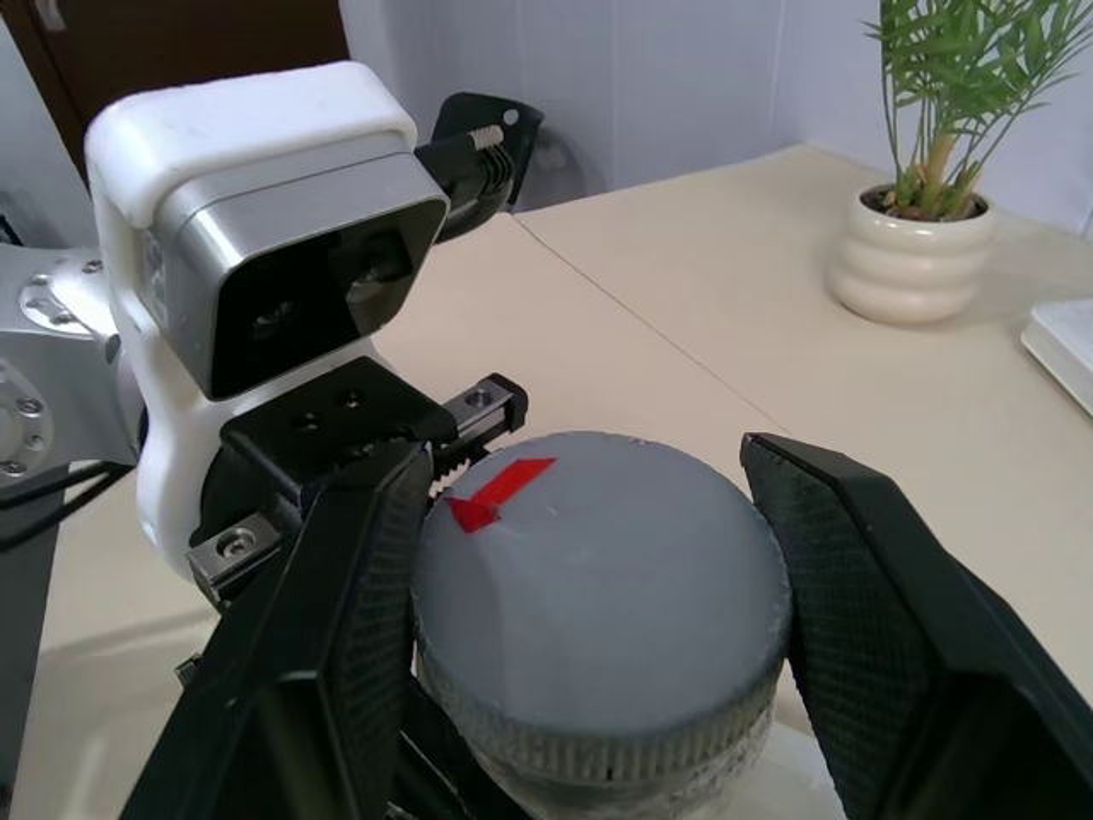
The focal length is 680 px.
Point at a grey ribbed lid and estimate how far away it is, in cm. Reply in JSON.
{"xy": [605, 631], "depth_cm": 7.7}
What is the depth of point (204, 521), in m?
0.142
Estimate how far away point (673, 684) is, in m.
0.072
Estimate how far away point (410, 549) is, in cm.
8.7
